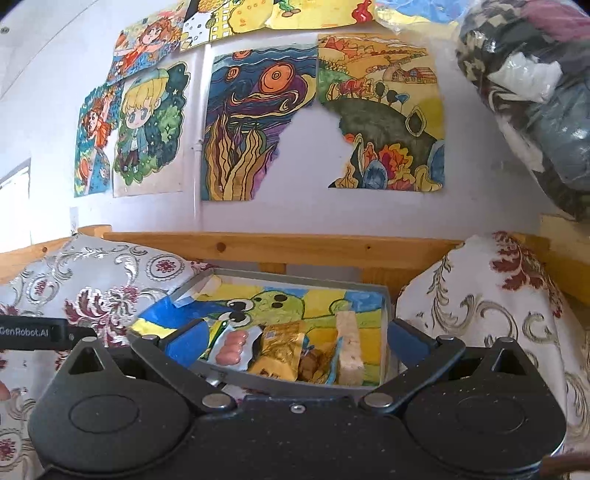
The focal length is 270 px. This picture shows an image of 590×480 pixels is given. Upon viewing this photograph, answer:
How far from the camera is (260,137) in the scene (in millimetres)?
543

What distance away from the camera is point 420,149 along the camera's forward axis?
0.484 m

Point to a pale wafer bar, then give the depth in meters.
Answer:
(349, 343), 0.304 meters

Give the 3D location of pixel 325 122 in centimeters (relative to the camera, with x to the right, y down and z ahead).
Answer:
(5.4, -26.5, 51.2)

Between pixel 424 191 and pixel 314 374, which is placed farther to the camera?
pixel 424 191

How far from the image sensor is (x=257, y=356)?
1.029 ft

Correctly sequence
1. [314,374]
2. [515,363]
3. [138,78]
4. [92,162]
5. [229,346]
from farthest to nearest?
[92,162] → [138,78] → [229,346] → [314,374] → [515,363]

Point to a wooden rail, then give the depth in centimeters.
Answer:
(295, 249), 50.4 centimeters

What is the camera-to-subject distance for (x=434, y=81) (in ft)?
1.454

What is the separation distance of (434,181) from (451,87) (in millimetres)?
221

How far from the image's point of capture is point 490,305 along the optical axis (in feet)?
0.822

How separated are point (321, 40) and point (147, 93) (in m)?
0.474

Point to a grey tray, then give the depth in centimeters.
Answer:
(280, 384), 26.2 centimeters

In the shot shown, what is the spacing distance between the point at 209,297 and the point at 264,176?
0.883ft

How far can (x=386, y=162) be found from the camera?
0.506m

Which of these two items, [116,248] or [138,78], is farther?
[138,78]

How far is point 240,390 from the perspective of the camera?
0.286 meters

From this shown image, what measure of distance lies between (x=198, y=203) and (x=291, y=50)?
41.0 centimetres

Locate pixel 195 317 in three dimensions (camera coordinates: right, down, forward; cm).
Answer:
(-17.0, 10.5, 42.7)

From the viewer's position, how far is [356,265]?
48.4 cm
